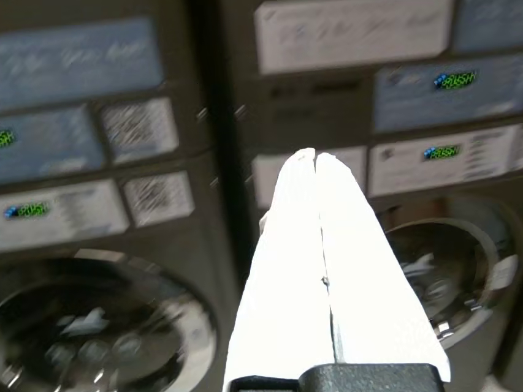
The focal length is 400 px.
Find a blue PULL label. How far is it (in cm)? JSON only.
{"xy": [19, 69], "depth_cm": 56.7}
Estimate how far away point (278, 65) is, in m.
0.612
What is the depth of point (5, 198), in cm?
66.4
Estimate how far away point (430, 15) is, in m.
0.588
